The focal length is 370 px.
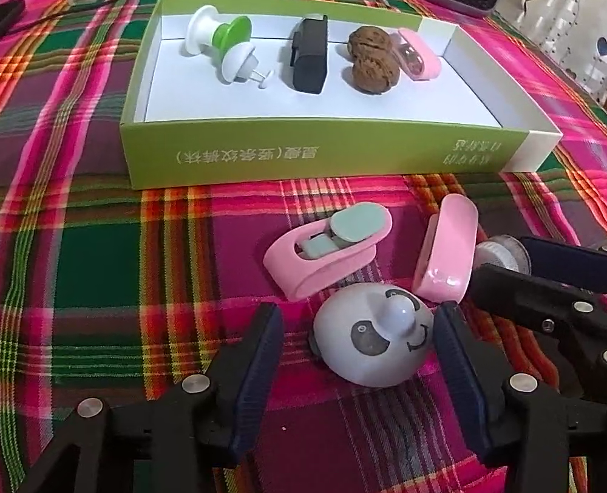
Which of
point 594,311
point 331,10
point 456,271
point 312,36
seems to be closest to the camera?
point 594,311

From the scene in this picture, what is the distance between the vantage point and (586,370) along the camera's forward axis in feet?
0.262

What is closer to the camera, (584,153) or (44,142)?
(44,142)

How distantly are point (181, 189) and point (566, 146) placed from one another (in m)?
0.289

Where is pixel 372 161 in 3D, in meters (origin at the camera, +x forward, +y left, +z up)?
(0.168, -0.032, 0.040)

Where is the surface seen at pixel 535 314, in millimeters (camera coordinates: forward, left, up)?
(108, -78, -25)

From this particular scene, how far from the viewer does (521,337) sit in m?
0.140

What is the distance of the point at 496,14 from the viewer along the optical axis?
0.470 metres

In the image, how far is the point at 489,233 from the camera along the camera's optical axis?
173 mm

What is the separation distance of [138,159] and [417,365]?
0.417 feet

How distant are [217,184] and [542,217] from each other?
0.598ft

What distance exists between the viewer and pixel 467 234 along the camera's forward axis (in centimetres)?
14.0

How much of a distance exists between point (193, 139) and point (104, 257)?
2.28 inches

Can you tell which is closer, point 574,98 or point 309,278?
point 309,278

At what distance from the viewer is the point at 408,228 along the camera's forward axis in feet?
0.542

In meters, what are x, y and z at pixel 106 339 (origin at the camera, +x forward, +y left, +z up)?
(0.116, 0.070, -0.033)

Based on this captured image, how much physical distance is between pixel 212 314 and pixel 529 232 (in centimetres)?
16.6

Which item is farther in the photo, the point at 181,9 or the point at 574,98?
the point at 574,98

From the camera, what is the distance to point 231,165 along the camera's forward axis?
5.94 inches

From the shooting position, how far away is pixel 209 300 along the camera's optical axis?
13.1 cm

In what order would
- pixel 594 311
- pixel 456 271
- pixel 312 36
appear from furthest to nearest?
pixel 312 36, pixel 456 271, pixel 594 311

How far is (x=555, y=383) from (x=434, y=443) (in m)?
0.066

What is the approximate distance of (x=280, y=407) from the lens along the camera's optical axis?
4.50 inches
